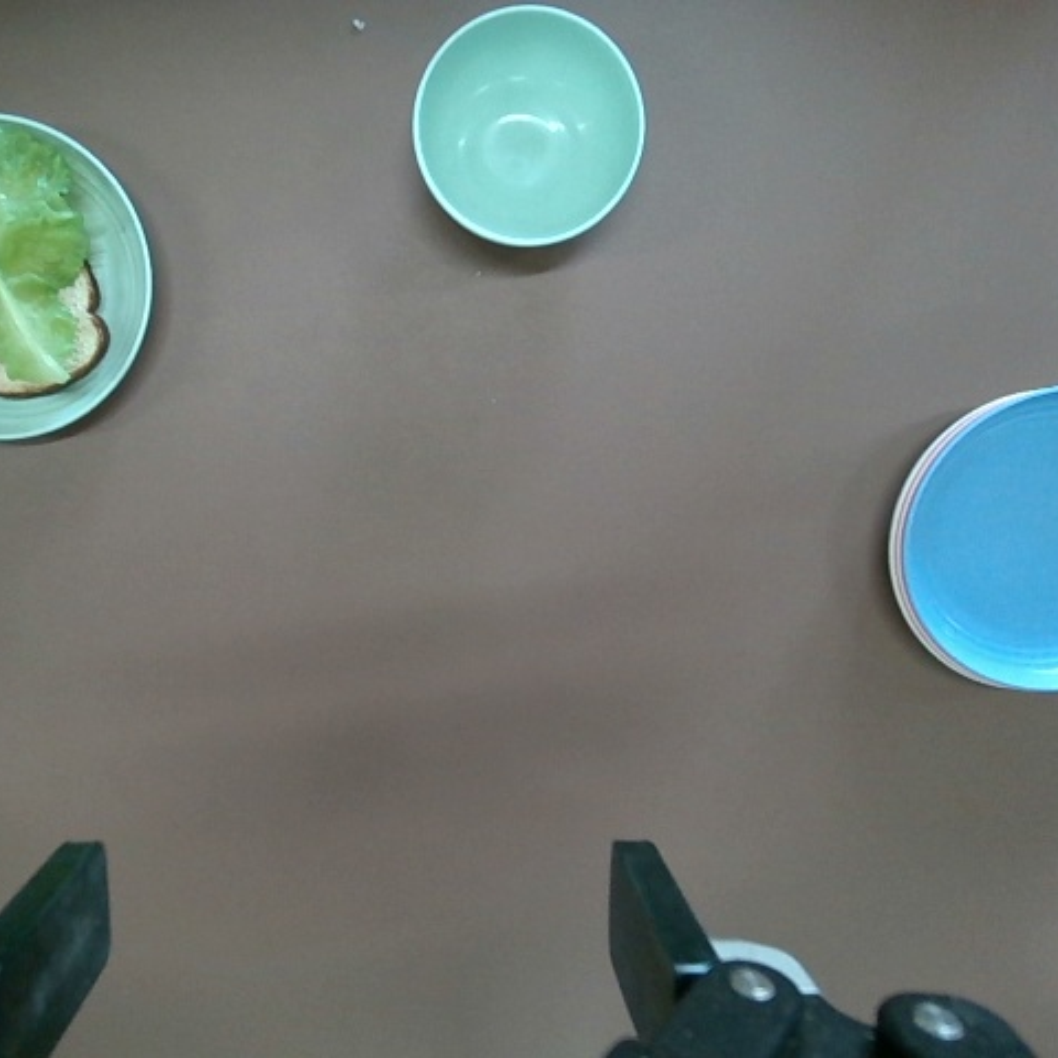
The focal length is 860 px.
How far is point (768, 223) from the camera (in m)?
0.549
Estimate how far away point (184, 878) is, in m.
0.602
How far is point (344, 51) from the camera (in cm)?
53.8
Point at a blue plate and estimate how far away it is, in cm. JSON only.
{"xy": [1008, 541], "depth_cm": 56.3}
